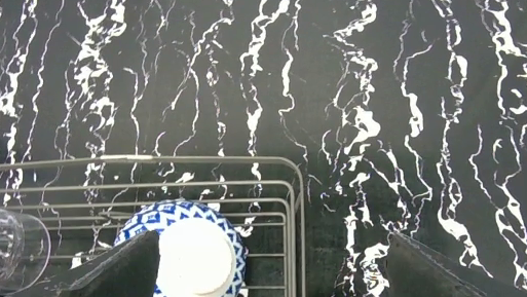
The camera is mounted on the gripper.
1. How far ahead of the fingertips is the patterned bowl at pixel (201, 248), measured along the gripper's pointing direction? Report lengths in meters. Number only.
0.084
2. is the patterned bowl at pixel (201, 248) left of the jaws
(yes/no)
yes
